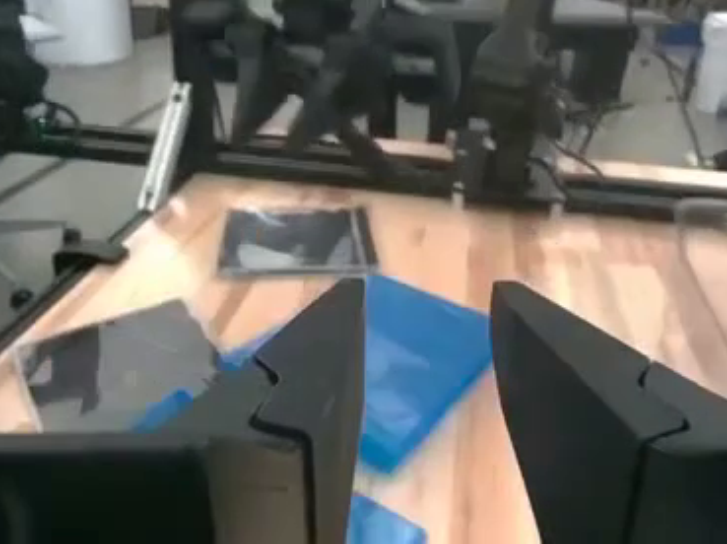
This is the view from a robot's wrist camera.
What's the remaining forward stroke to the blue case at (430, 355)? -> approximately 29.3 centimetres
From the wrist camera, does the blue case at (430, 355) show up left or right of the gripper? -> right
